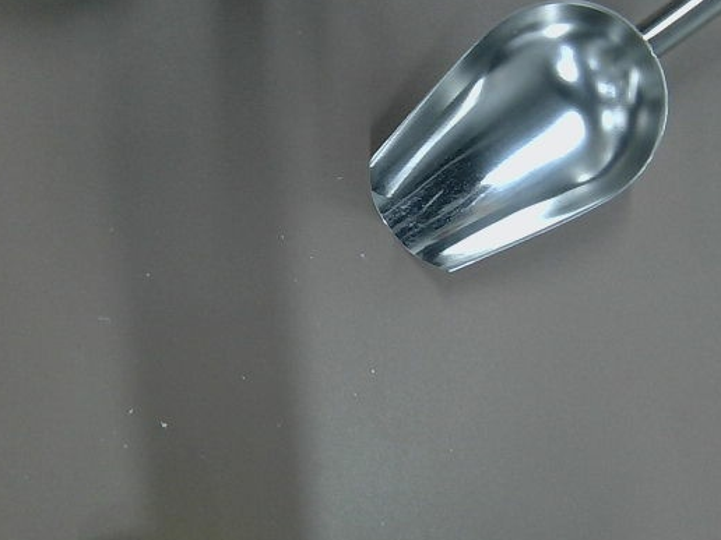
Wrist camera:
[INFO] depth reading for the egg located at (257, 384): not in this picture
